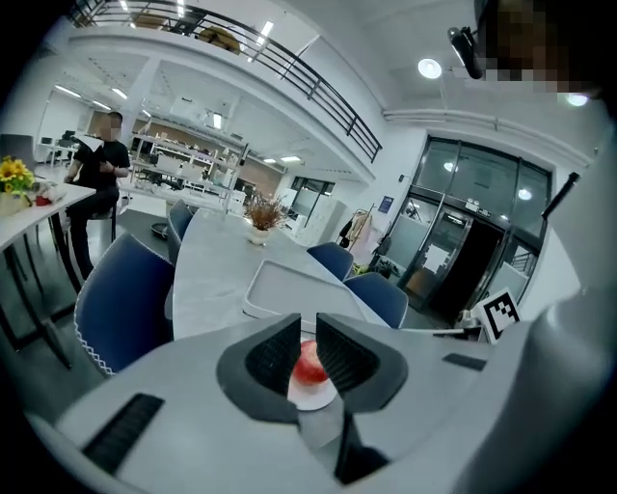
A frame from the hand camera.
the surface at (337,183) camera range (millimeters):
4636
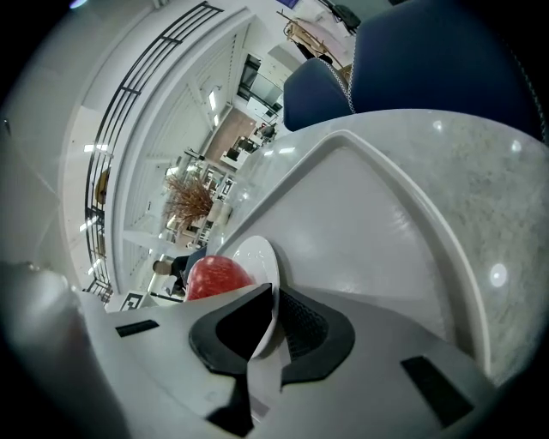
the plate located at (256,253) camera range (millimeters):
161
